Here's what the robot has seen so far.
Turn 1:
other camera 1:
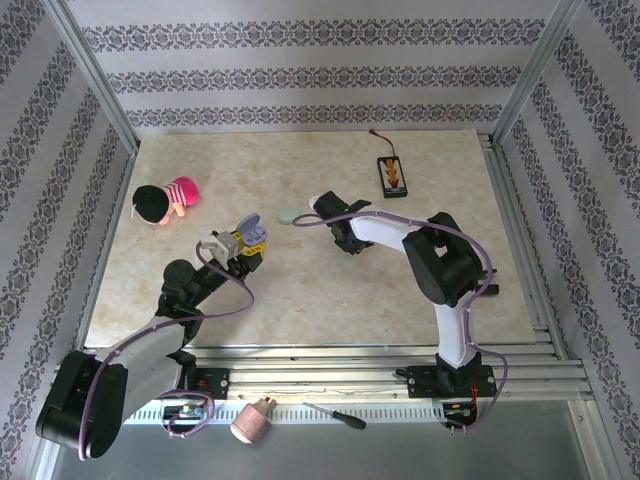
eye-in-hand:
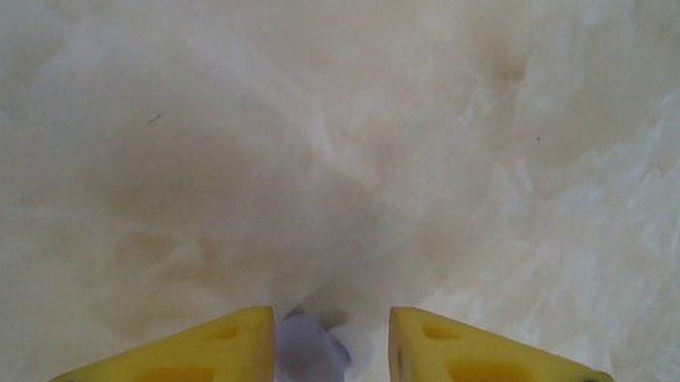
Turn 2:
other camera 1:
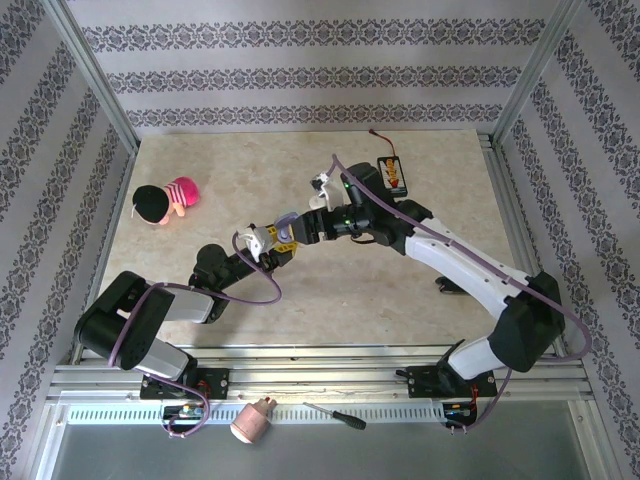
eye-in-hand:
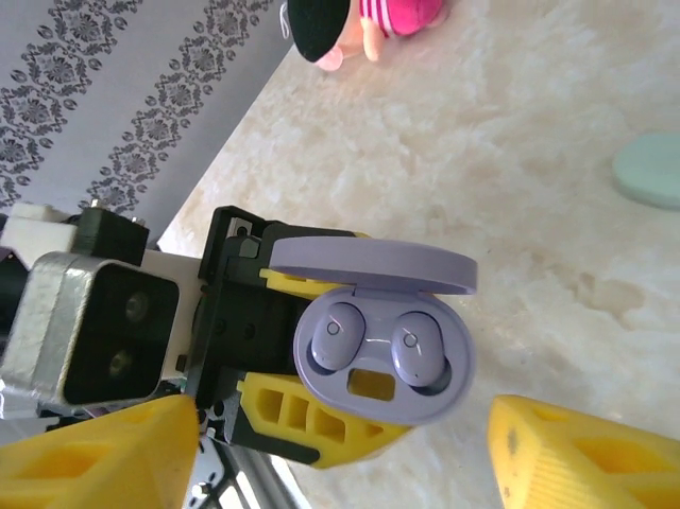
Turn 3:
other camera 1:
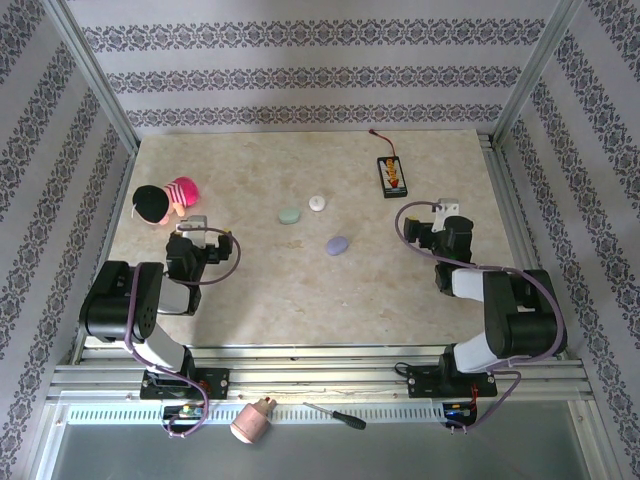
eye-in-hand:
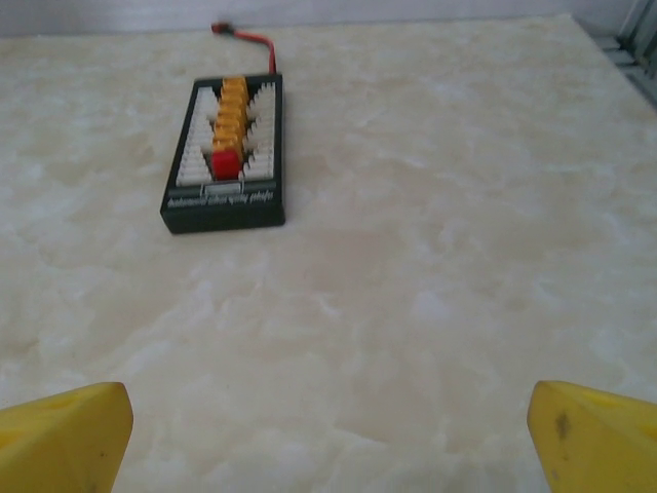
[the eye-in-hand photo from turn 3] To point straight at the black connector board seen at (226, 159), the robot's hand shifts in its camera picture up.
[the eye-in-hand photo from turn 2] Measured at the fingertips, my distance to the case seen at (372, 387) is 3.9 cm.
